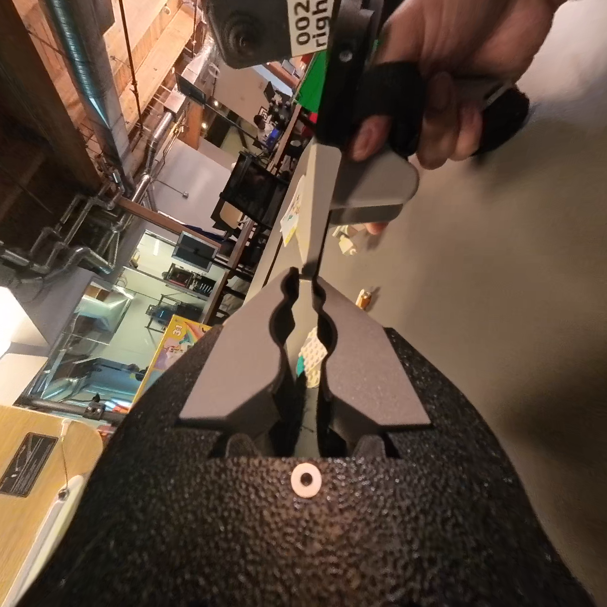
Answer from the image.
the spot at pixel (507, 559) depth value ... 0.04 m
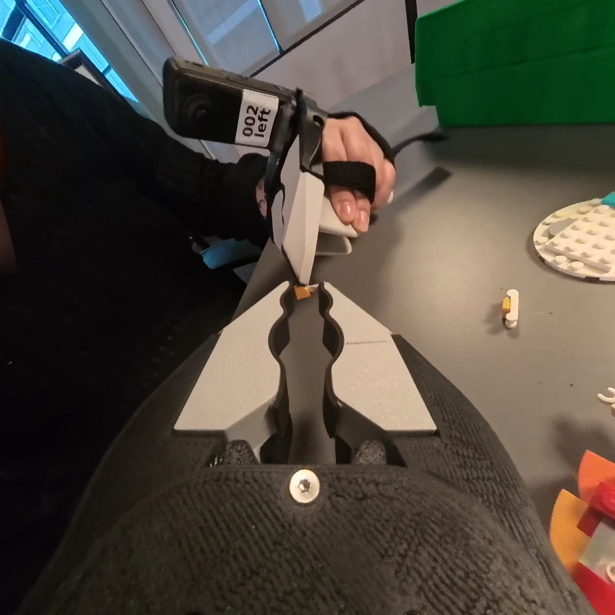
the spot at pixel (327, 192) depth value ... 0.18 m
